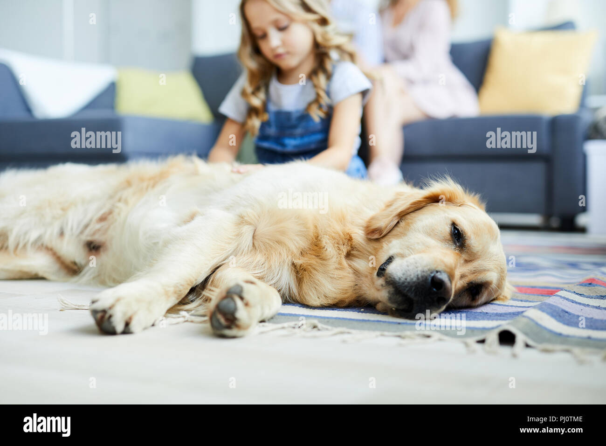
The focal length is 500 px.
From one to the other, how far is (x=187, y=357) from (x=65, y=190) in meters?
1.42

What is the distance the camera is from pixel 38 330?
1293mm

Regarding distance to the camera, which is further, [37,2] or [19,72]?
[37,2]

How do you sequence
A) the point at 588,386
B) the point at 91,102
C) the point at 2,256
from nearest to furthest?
1. the point at 588,386
2. the point at 2,256
3. the point at 91,102

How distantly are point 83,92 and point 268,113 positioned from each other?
9.86 ft

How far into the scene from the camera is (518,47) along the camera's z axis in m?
5.03

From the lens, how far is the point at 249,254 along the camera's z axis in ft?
5.39

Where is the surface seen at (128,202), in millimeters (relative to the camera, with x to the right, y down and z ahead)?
(-722, -86, 2051)

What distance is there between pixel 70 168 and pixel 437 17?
3846 mm

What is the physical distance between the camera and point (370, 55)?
4246 mm

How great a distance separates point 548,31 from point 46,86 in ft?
16.6

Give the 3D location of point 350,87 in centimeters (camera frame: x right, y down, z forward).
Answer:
(27, -76, 281)

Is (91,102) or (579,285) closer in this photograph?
(579,285)

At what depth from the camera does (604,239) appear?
4.04m

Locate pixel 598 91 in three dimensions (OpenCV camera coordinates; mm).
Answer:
(3741, -1662, 6277)

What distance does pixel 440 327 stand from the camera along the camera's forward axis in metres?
1.38

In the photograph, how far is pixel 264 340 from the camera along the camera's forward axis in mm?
1224

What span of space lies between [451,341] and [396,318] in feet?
0.85

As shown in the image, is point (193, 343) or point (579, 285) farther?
point (579, 285)

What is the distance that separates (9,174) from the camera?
238cm

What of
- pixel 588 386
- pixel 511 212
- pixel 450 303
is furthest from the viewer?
pixel 511 212

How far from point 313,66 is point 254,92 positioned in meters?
0.39

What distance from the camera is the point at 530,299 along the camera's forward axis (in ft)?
5.76
